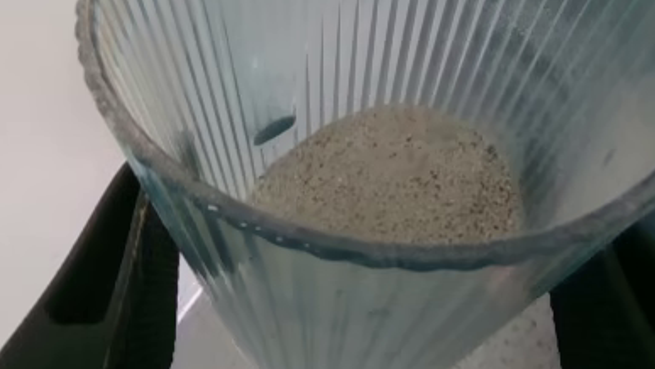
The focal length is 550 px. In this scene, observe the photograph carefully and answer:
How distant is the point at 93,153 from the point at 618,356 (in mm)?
326

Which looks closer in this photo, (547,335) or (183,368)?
(547,335)

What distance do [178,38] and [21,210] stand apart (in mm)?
313

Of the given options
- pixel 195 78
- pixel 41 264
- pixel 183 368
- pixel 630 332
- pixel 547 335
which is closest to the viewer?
pixel 630 332

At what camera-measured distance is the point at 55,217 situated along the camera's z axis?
0.38 meters

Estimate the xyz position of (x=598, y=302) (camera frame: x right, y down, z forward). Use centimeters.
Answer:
(4.4, 1.9, 9.1)

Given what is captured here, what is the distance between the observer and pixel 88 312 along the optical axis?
8.1 cm

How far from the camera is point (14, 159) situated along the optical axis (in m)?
0.32

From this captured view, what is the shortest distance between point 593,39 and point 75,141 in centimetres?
30.4

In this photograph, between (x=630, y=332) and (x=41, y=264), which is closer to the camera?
(x=630, y=332)

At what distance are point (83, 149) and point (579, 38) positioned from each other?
0.31m

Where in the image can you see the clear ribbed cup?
(354, 300)

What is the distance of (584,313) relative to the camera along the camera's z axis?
0.10 m

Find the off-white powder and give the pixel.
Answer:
(396, 175)

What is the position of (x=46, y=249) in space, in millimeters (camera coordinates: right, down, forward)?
(-208, 48, 397)

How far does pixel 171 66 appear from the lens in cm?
10.4

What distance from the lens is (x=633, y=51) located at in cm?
9.5

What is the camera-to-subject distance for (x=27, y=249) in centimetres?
38.9

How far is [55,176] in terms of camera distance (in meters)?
0.34
